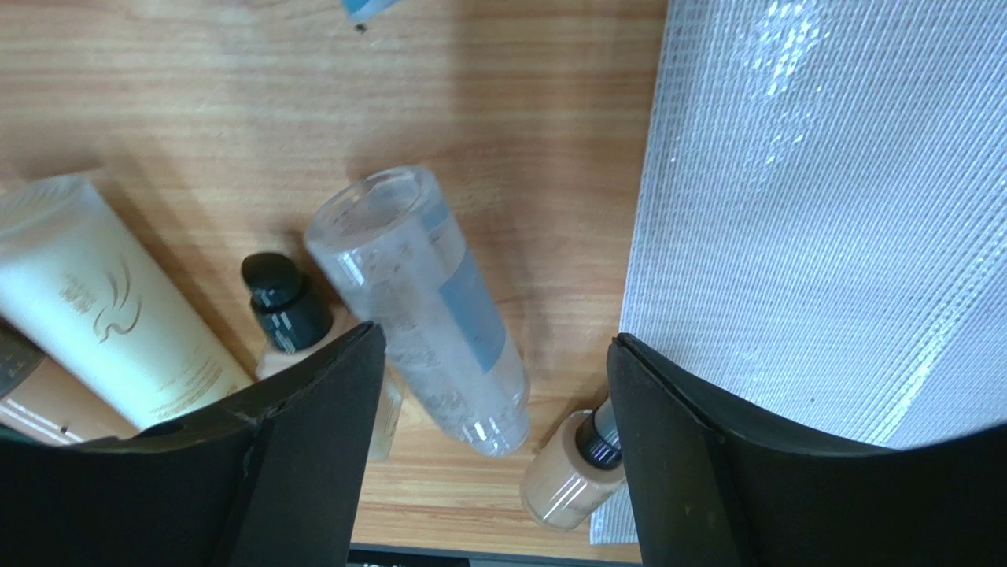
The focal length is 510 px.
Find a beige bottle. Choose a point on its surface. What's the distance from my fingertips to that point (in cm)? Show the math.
Where the fingertips would meet: at (494, 340), depth ≈ 14.9 cm
Beige bottle: at (566, 478), depth ≈ 21.5 cm
Forward = object depth - fingertip depth = 21.5 - 14.9 = 6.6 cm
Right of the fingertips ≈ 3.0 cm
Down from the fingertips ≈ 6.6 cm
Straight-line distance = √(forward² + right² + down²) = √(6.6² + 3.0² + 6.6²) = 9.8 cm
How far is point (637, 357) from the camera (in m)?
0.12
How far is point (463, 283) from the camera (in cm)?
14.7
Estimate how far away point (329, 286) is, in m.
0.20
